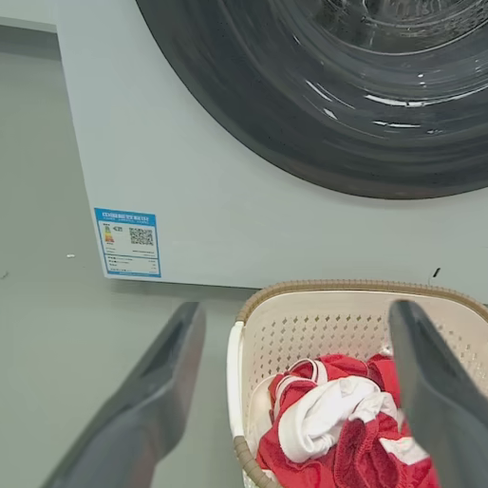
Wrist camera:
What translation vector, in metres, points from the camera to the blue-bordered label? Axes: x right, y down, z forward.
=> (-0.208, -0.090, 0.558)
